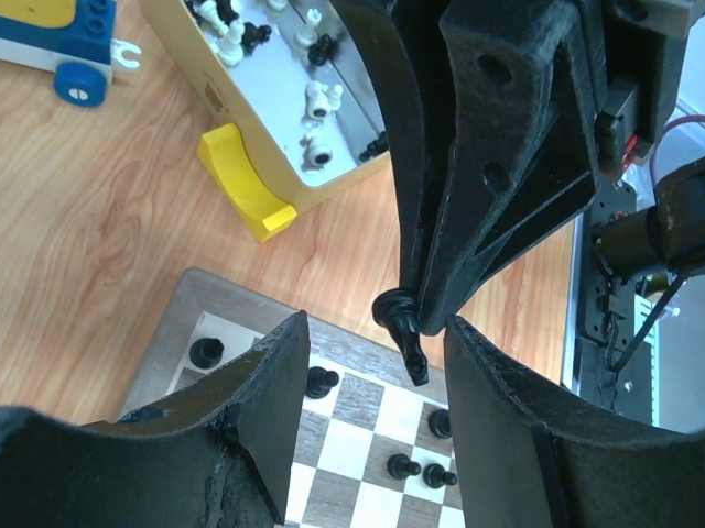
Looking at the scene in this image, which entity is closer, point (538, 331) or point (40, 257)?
point (40, 257)

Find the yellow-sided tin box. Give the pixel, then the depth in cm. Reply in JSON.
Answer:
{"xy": [194, 66], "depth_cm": 32.6}

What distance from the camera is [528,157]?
0.347 feet

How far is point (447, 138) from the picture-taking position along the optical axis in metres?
0.13

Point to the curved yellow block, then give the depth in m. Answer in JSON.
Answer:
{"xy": [245, 182], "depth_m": 0.330}

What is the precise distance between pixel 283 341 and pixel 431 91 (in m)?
0.07

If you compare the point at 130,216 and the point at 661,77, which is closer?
the point at 661,77

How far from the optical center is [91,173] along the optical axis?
0.30m

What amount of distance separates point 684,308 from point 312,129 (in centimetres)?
46.0

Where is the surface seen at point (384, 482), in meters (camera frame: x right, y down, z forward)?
(0.021, 0.137, 0.295)

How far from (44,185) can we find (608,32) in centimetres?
29.9

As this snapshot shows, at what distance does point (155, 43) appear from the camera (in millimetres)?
340

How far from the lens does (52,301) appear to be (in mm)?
272

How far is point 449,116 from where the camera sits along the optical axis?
4.95 inches

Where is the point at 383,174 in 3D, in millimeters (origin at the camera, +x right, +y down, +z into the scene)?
(26, -73, 391)

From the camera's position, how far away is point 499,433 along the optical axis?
80 mm

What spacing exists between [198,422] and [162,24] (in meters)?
0.34

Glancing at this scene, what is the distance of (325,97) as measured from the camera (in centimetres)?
37.3

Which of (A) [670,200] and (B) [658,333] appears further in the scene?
(B) [658,333]
